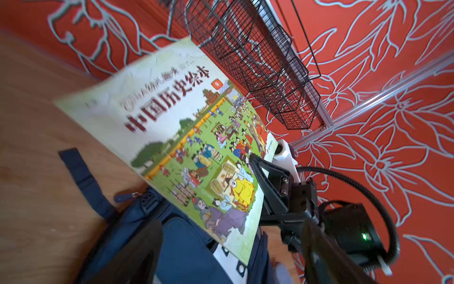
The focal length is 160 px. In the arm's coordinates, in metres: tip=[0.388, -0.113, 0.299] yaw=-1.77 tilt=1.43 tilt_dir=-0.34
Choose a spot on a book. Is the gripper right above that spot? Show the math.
Book: pixel (187, 147)
Spot straight below the gripper: below the image
Gap right in the image ~ -0.019 m
Gap up in the image ~ 0.086 m
Image right, in the arm's axes = (cos(yaw), sin(yaw)) = (cos(-1.77), sin(-1.77)) = (-0.198, -0.980)
Image up, in the arm's axes = (-sin(yaw), cos(yaw)) = (0.980, -0.198)
Move = gap right * image right + gap up * image up = -0.019 * (-0.198, -0.980) + 0.086 * (0.980, -0.198) = (0.088, 0.002) m
Target = tip + move = (0.388, -0.113) + (0.088, 0.002) = (0.476, -0.111) m
Length of the move = sqrt(0.088**2 + 0.002**2) = 0.088 m
Lined up (within 0.02 m)? 0.088 >= 0.02, so no
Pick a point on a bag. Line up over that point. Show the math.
Bag: pixel (187, 251)
Spot straight below the gripper: below the image
Gap right in the image ~ 0.126 m
Gap up in the image ~ 0.072 m
Image right, in the arm's axes = (cos(yaw), sin(yaw)) = (cos(-1.77), sin(-1.77)) = (-0.198, -0.980)
Image up, in the arm's axes = (-sin(yaw), cos(yaw)) = (0.980, -0.198)
Move = gap right * image right + gap up * image up = 0.126 * (-0.198, -0.980) + 0.072 * (0.980, -0.198) = (0.046, -0.138) m
Target = tip + move = (0.388, -0.113) + (0.046, -0.138) = (0.434, -0.251) m
Length of the move = sqrt(0.046**2 + (-0.138)**2) = 0.145 m
Lined up before moving (within 0.02 m)? 0.145 >= 0.02, so no
